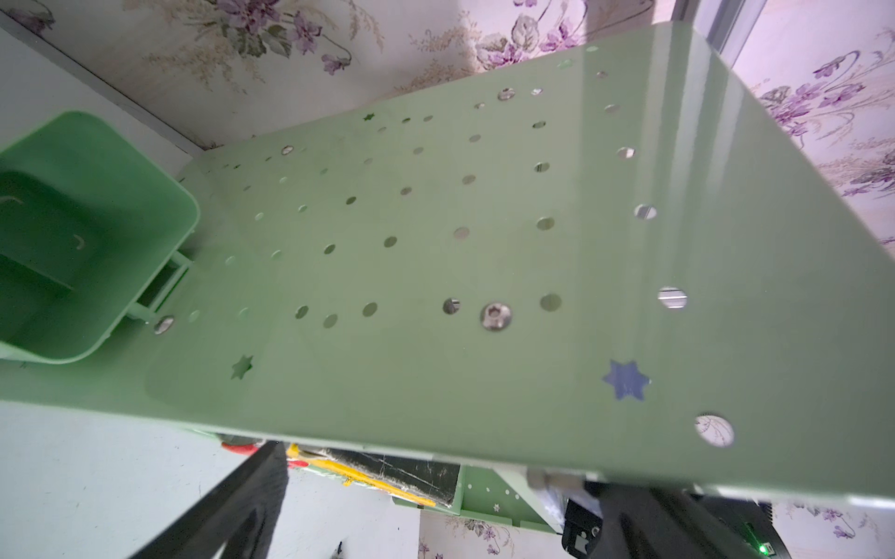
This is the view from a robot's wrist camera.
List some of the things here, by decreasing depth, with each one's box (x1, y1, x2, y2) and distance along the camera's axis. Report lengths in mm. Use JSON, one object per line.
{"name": "green pegboard panel", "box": [460, 466, 552, 531], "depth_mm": 500}
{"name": "yellow tool", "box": [286, 443, 436, 506], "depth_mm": 186}
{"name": "green pegboard panel", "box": [0, 25, 895, 498], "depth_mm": 92}

